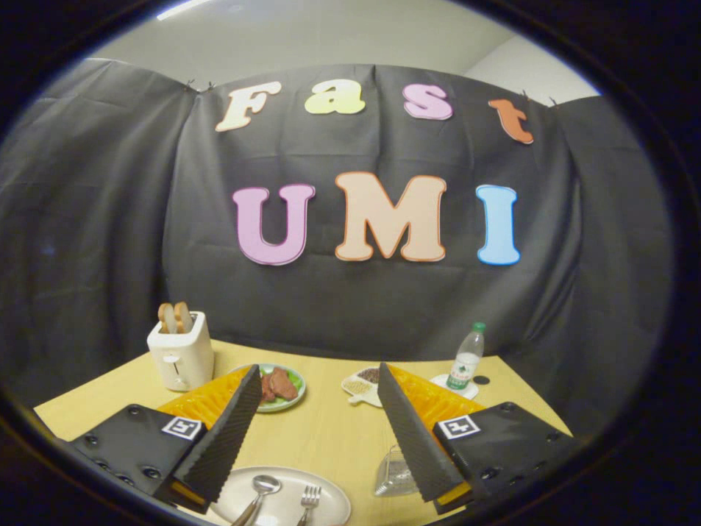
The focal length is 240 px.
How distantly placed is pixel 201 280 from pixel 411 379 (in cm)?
91.7

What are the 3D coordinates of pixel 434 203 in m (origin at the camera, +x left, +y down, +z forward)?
(-0.272, -0.220, 0.724)

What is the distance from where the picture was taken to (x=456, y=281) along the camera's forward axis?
2.408ft

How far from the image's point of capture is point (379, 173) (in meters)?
0.732

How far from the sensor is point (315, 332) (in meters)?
0.787

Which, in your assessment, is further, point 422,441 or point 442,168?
point 442,168

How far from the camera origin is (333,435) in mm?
366

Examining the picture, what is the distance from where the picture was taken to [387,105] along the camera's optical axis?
27.88 inches

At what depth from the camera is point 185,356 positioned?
0.403 meters

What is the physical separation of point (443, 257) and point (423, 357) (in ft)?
1.298

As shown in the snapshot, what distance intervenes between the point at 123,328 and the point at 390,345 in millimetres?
1095

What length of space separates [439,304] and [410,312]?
10.2 cm

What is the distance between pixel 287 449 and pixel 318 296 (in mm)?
545

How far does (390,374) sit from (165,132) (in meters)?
1.277

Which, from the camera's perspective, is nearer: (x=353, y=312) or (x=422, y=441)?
(x=422, y=441)

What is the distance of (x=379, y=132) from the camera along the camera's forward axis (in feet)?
2.357

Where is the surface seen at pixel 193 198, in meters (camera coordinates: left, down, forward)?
(0.614, -0.304, 0.783)

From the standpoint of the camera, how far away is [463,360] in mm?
469

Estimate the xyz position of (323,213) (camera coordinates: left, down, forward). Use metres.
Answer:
(0.085, -0.182, 0.754)

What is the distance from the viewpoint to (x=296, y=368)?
0.620m
